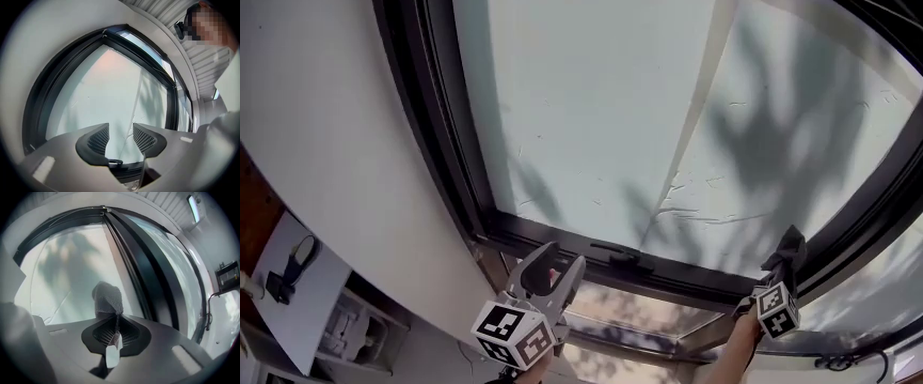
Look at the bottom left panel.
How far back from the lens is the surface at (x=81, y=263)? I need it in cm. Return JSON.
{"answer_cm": 14.9}
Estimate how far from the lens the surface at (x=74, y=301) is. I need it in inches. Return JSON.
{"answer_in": 4.6}
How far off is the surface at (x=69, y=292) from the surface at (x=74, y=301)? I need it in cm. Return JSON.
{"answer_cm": 3.1}
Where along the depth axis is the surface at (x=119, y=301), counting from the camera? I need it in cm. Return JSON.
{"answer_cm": 10.2}
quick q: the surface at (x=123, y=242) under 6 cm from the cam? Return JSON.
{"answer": false}
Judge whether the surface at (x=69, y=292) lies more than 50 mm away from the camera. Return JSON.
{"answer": true}
